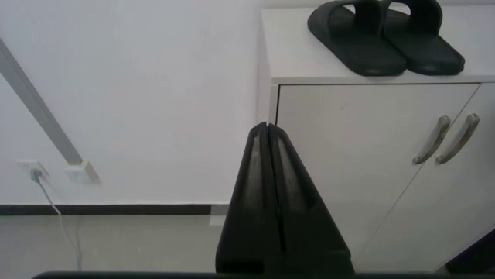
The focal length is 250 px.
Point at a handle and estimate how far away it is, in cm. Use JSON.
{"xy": [473, 118], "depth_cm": 28.5}
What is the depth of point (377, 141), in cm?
31.0
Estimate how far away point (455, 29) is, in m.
0.356
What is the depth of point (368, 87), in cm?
25.5
